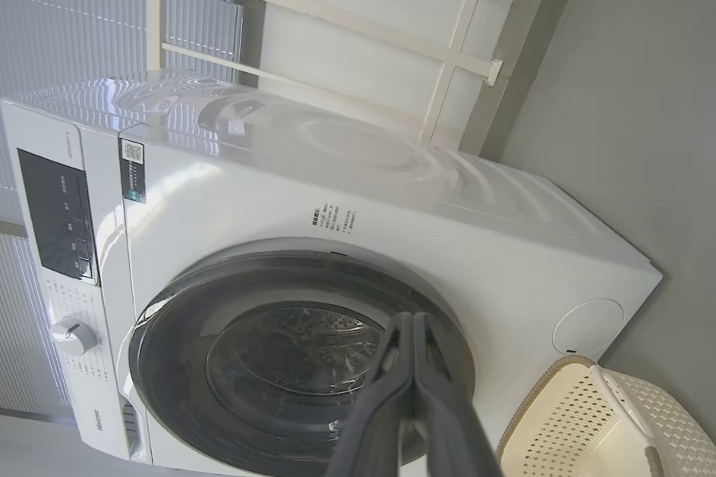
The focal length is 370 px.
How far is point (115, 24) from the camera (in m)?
0.990
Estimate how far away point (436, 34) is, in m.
1.067
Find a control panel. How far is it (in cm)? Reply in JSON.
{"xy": [59, 219], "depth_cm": 40.3}
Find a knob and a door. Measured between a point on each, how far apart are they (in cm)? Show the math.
Knob: pixel (74, 334), depth ≈ 46.9 cm
Door: pixel (173, 385), depth ≈ 48.6 cm
Difference in the image plane ≈ 14.1 cm
Depth difference = 48.6 - 46.9 = 1.7 cm
Straight-line distance = sqrt(difference in the image plane^2 + depth difference^2) = sqrt(14.1^2 + 1.7^2) = 14.2 cm
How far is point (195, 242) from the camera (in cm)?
41.9
